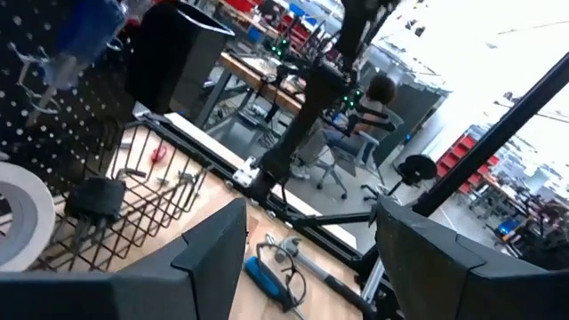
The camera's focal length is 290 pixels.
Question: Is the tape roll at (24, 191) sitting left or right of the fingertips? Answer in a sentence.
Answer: Relative to my fingers, the tape roll at (24, 191) is on my left.

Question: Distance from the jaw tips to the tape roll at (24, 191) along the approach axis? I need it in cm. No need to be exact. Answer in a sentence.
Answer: In the gripper's forward direction, the gap from the tips to the tape roll at (24, 191) measures 17 centimetres.

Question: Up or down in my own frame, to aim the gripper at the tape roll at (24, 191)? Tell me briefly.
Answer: It's down in the gripper's frame.

